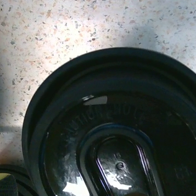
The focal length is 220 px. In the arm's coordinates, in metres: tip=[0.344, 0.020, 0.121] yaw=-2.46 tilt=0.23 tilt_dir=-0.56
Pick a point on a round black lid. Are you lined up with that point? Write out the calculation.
Round black lid: at (124, 146)
Spot straight below the gripper: (119, 184)
Error right in the picture ≈ 0.002 m
Error up in the picture ≈ 0.022 m
Picture right, in the arm's axes = (cos(yaw), sin(yaw)) = (cos(-2.46), sin(-2.46)) = (-0.777, -0.630)
Picture up, in the arm's axes = (-sin(yaw), cos(yaw)) = (0.630, -0.777)
Move = error right × picture right + error up × picture up = 0.002 × (-0.777, -0.630) + 0.022 × (0.630, -0.777) = (0.012, -0.018) m
New position = tip + move = (0.344, 0.020) + (0.012, -0.018) = (0.356, 0.002) m
Length of the move = √(0.012² + (-0.018)²) = 0.022 m
Lined up (within 0.02 m)? 0.022 ≥ 0.02, so no
